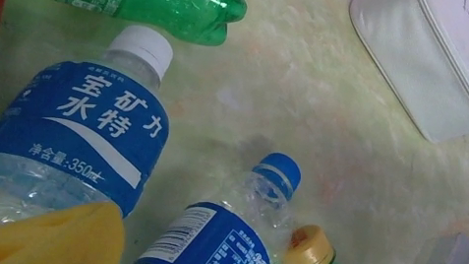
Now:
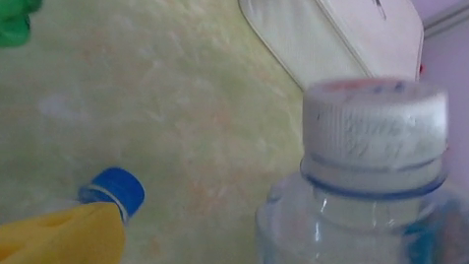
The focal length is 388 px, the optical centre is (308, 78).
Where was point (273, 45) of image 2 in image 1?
[378, 56]
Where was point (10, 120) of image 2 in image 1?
[200, 105]
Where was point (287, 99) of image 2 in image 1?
[387, 107]
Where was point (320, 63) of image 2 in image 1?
[421, 77]
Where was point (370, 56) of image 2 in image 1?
out of view
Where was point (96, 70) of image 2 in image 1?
[252, 68]
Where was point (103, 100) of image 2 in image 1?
[257, 95]
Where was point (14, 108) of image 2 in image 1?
[202, 95]
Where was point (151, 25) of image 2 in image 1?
[288, 31]
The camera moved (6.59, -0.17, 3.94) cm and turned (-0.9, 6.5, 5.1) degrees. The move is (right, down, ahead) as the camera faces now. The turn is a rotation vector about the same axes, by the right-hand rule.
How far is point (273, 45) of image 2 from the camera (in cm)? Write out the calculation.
Same point in image 1: (378, 56)
Lens distortion: small
Corrected for the turn = (378, 56) rotated by (0.9, -6.5, -5.1) degrees = (331, 46)
Shift in x = 331 - 273 = 58 px
Pixels from centre = 331 - 308 = 23 px
Depth = (focal length * move right - pixels from centre * move ahead) / shift = (388 * 6.59 - 23 * 3.94) / 58 = (2556.92 - 90.62) / 58 = 2466.3 / 58 = 42.5 cm
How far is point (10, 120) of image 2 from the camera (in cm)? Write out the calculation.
Same point in image 1: (200, 105)
Lens distortion: small
Corrected for the turn = (200, 105) rotated by (0.9, -6.5, -5.1) degrees = (154, 112)
Shift in x = 154 - 10 = 144 px
Pixels from centre = 154 - 308 = -154 px
Depth = (focal length * move right - pixels from centre * move ahead) / shift = (388 * 6.59 - (-154) * 3.94) / 144 = (2556.92 - (-606.76)) / 144 = 3163.68 / 144 = 22.0 cm
